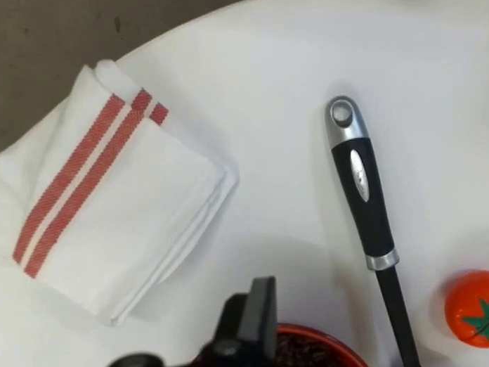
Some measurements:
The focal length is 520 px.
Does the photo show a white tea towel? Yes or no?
yes
